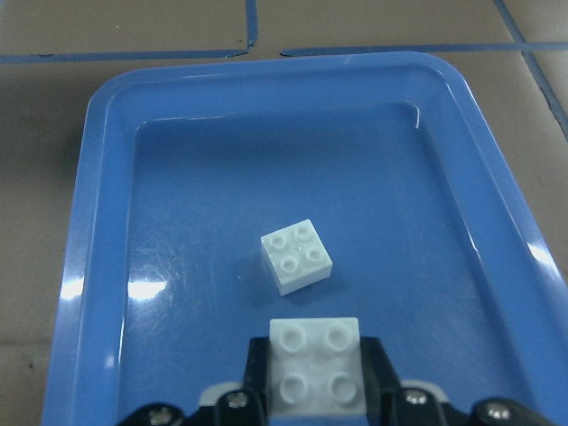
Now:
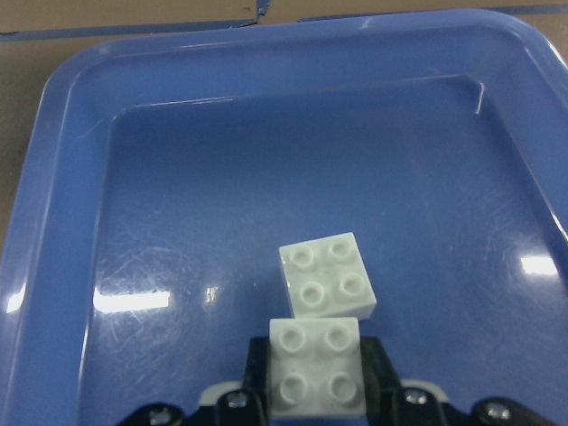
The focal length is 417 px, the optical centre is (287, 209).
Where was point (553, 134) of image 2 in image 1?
[461, 149]
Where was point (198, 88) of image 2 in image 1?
[202, 107]
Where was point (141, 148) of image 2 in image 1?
[159, 152]
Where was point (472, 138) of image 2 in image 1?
[407, 150]
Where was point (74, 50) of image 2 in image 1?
[101, 72]
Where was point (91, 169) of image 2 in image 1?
[123, 168]
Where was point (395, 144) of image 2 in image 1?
[350, 153]
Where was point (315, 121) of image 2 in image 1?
[291, 134]
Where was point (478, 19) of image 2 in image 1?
[414, 60]
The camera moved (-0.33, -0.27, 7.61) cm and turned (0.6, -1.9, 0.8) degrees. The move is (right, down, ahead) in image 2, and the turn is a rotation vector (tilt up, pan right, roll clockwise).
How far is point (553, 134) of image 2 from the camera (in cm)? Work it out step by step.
In image 1: (461, 149)
Lens distortion: small
Corrected for the turn = (461, 149) rotated by (-0.6, 1.9, -0.8) degrees = (476, 150)
Disparity in x = 476 − 553 = -77 px
Pixels from centre = 476 − 287 = 189 px
Depth = (focal length × move right − pixels from centre × move ahead) / disparity = (417 × (-0.33) − 189 × 7.61) / (-77) = (-137.61 − 1438.29) / (-77) = -1575.9 / (-77) = 20.5 cm
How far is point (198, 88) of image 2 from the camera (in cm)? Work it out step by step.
In image 1: (202, 107)
Lens distortion: small
Corrected for the turn = (202, 107) rotated by (-0.6, 1.9, -0.8) degrees = (215, 113)
Disparity in y = 113 − 88 = 25 px
Pixels from centre = 113 − 209 = -96 px
Depth = (focal length × move down − pixels from centre × move ahead) / disparity = (417 × (-0.27) − (-96) × 7.61) / 25 = (-112.59 − (-730.56)) / 25 = 617.97 / 25 = 24.7 cm
